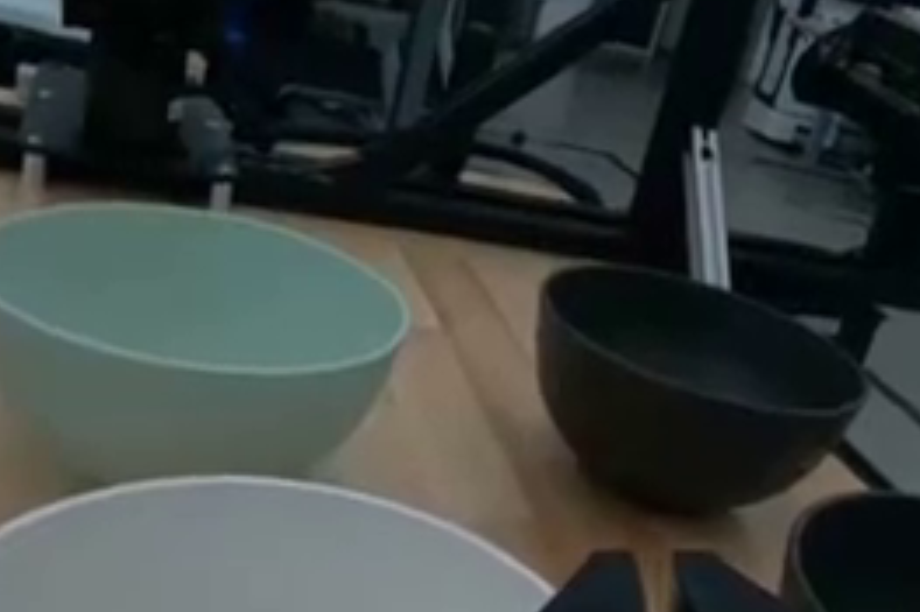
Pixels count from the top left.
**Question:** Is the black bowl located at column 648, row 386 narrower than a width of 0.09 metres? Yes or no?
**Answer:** No

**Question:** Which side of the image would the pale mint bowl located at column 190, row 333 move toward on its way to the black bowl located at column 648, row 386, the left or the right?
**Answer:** Right

